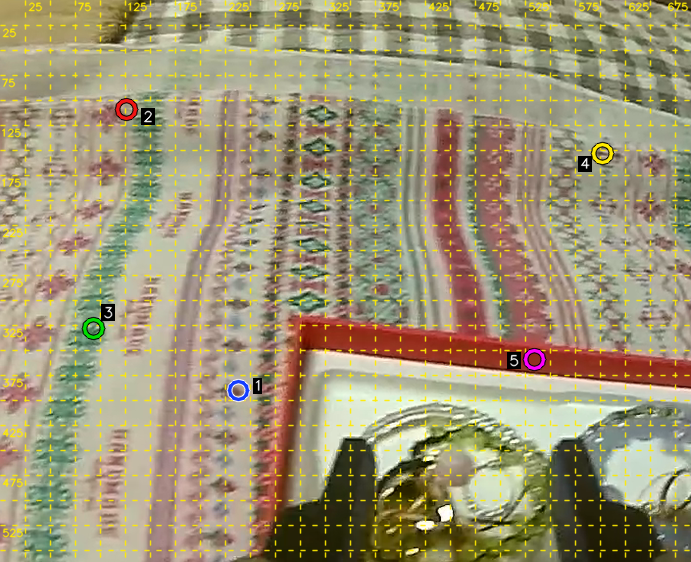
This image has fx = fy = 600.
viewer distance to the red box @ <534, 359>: 18.2 cm
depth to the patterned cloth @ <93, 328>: 23.0 cm
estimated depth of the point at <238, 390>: 21.9 cm
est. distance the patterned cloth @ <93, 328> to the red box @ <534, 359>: 16.9 cm
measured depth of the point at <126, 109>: 29.4 cm
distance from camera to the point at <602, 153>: 31.0 cm
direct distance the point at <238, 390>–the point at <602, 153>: 23.2 cm
